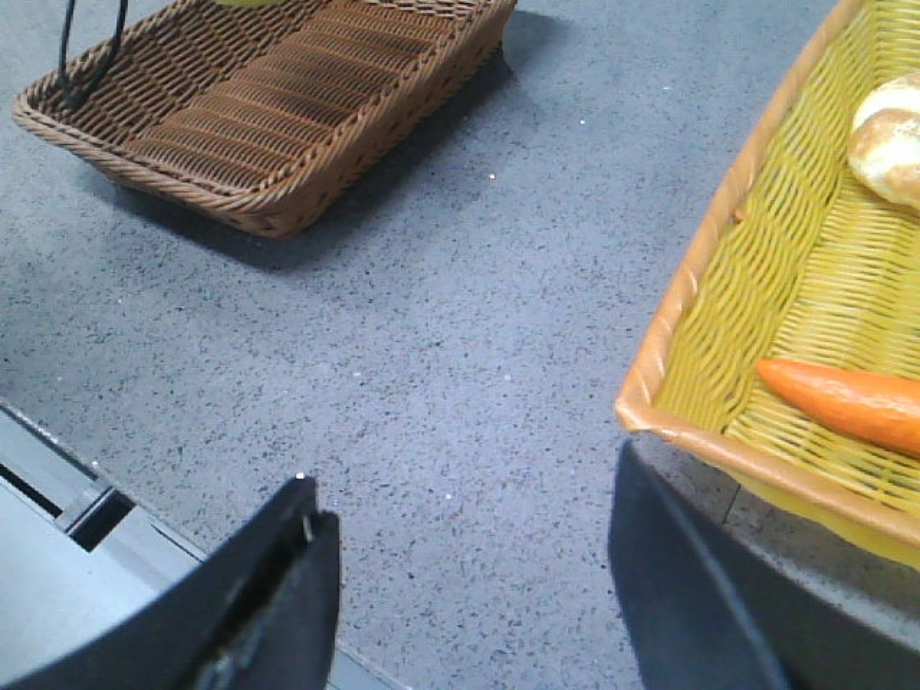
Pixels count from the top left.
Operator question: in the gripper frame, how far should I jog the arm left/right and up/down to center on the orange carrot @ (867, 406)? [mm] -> Right by 165 mm and down by 62 mm
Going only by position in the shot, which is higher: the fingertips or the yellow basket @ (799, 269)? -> The yellow basket @ (799, 269)
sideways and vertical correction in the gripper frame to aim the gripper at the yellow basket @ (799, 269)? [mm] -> Right by 178 mm and down by 33 mm
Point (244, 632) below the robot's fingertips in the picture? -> Yes
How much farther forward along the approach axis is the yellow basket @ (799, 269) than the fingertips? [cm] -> 26.8 cm
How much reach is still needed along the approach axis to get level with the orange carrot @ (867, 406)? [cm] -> 16.7 cm
